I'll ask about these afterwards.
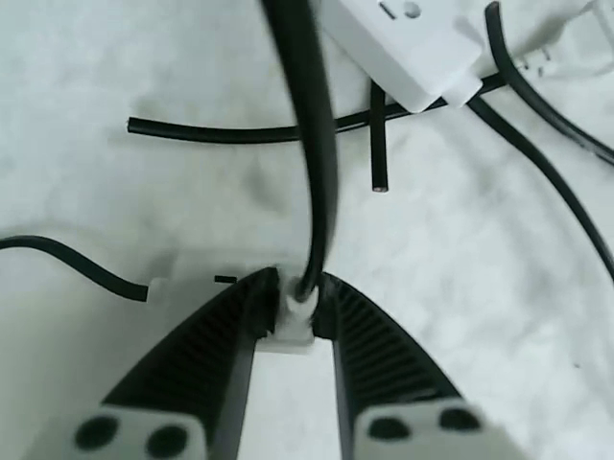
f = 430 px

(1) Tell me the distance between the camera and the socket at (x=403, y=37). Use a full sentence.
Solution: Measured from the camera, the socket at (x=403, y=37) is 13.4cm away.
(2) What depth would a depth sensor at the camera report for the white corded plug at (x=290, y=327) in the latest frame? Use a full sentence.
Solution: The depth of the white corded plug at (x=290, y=327) in the latest frame is 12.6cm.
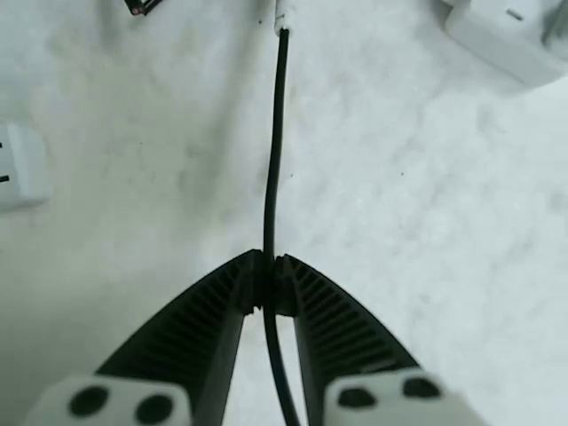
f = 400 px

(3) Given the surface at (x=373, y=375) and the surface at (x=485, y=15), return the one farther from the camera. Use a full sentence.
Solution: In terms of distance to the camera, between the surface at (x=373, y=375) and the surface at (x=485, y=15) the larger belongs to the surface at (x=485, y=15).
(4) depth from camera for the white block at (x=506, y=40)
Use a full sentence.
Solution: Judging by eye, the white block at (x=506, y=40) is 14.8cm from the camera.
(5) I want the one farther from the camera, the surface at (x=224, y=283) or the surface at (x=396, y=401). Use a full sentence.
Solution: Out of the surface at (x=224, y=283) and the surface at (x=396, y=401), the one further from the camera is the surface at (x=224, y=283).
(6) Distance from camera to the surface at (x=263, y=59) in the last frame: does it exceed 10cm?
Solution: Yes.
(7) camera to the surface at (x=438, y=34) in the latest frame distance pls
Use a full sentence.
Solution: The distance between the lens and the surface at (x=438, y=34) in the latest frame is 16.4cm.
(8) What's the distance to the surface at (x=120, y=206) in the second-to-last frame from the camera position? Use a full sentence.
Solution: The camera is separated from the surface at (x=120, y=206) in the second-to-last frame by 15.4cm.
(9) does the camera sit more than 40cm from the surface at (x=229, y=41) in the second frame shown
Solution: No.
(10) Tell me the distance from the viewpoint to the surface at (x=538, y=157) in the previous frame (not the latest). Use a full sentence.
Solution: The estimated depth of the surface at (x=538, y=157) in the previous frame (not the latest) from the camera is 14.7cm.
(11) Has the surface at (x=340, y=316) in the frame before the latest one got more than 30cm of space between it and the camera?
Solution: No.
